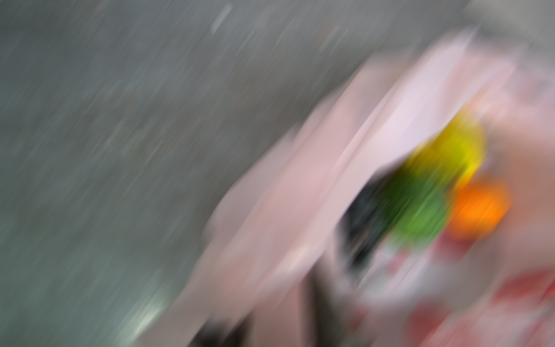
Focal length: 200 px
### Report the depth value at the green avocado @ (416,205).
About 16.8 centimeters

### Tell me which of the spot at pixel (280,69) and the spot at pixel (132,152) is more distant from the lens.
The spot at pixel (280,69)

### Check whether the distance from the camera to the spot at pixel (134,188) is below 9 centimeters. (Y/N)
N

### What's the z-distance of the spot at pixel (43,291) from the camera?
About 13.3 centimeters

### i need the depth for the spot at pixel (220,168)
About 17.7 centimeters

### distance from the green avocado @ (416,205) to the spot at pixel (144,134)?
About 23.5 centimeters

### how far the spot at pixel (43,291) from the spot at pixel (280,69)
About 25.0 centimeters

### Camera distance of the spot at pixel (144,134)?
About 16.4 centimeters

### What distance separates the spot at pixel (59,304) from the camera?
About 13.4 centimeters

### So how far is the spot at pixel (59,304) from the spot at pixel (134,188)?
About 7.9 centimeters

